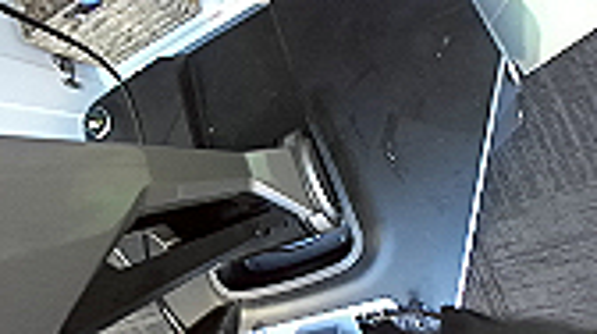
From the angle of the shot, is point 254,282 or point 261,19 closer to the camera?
point 254,282

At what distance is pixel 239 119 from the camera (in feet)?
1.634

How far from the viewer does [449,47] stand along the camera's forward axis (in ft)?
1.213

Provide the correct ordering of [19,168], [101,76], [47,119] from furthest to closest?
[101,76] → [47,119] → [19,168]

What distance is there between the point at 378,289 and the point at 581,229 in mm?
461

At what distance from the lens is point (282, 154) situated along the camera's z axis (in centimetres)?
30.2

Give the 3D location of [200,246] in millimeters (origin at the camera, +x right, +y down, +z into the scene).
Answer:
(-52, 45, 182)

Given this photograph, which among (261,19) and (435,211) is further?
(261,19)

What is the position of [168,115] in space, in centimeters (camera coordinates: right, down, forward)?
(-20.2, -9.1, 51.7)

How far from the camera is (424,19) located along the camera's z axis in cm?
38.3

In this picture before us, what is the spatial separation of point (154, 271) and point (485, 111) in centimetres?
36.9

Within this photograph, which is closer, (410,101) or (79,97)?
(410,101)

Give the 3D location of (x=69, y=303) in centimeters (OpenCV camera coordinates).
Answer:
(-7.2, 4.4, 10.1)

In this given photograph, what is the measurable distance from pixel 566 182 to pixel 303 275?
531mm

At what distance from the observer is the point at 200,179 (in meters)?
0.190

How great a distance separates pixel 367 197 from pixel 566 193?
0.446 metres

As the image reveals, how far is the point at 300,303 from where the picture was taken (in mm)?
405

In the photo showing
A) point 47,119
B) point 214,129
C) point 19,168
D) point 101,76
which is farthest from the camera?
point 101,76

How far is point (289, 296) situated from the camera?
1.345 ft

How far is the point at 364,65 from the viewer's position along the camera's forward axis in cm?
40.6

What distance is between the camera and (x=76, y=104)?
70.5 centimetres

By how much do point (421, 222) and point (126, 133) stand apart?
494 millimetres

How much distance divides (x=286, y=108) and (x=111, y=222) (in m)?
0.370
